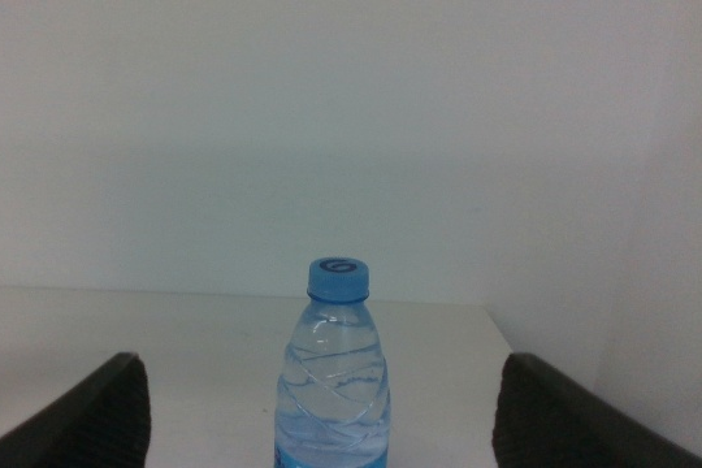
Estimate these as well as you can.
By how much should the gripper move forward to bring its tips level with the bottle seen at x=332, y=389?
=> 154 millimetres
By how much should the gripper move forward to bring its tips level with the narrow cap?
=> 175 millimetres
What side-to-side motion aligns the claw with the bottle seen at x=332, y=389?
=> Right 13 millimetres
Right or left: which way to slide the gripper toward the narrow cap?
=> Right
